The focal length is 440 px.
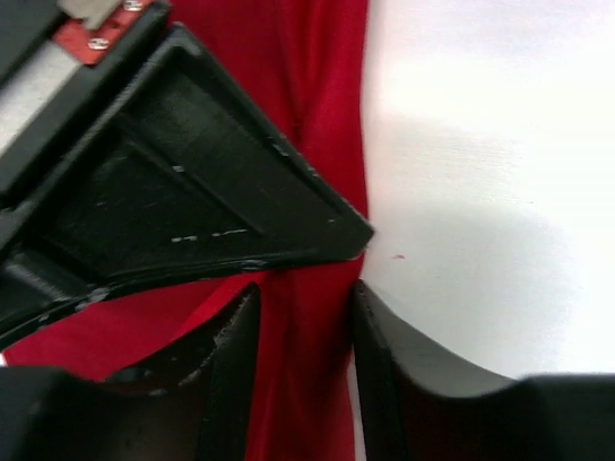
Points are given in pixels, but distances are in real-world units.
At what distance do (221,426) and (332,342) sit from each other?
0.072 meters

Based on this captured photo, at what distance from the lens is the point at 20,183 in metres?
0.084

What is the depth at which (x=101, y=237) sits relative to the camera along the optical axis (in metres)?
0.104

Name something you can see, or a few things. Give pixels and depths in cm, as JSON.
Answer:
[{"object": "small red board", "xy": [118, 22], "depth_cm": 8.5}]

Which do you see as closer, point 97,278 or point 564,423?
point 564,423

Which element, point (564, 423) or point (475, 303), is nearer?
point (564, 423)

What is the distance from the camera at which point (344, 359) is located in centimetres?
15.2

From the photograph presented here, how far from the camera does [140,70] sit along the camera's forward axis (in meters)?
0.093

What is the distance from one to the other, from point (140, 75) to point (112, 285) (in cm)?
4.9

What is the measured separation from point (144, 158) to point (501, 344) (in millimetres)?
112

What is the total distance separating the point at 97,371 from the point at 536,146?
221 mm

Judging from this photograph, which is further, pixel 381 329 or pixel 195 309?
pixel 195 309

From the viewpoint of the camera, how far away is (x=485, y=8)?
131mm

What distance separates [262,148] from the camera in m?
0.116

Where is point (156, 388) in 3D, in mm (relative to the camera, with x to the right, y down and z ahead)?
(-22, 23, 65)

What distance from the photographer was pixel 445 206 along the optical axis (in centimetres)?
13.9

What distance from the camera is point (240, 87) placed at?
106 millimetres

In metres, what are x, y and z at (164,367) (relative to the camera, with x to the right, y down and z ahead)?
(-0.026, 0.025, 0.080)
